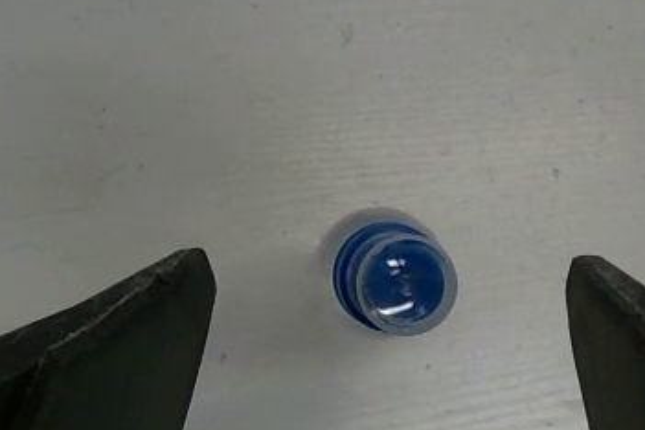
Give the straight-line distance between the small blue-capped bottle at pixel (394,276) and the tool tip.
Answer:
0.027 m
